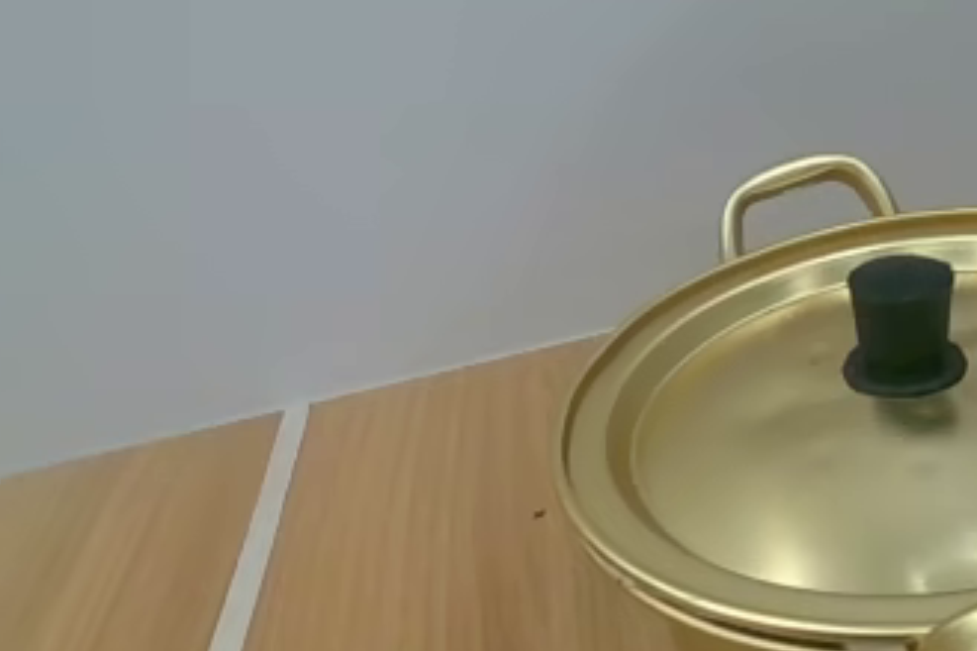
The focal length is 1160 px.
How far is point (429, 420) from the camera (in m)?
0.45
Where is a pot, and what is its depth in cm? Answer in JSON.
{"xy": [942, 483], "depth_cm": 23.0}
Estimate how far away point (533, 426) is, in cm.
43.2
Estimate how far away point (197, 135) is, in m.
0.42
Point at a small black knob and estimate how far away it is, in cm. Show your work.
Position in the image: (904, 289)
Opposite edges: (905, 257), (905, 396)
Apparent size = 396 − 257 = 139 px
Real size ≈ 3.1 cm
Distance = focal length × real size ÷ apparent size = 1160 × 3.1 ÷ 139 = 25.9 cm
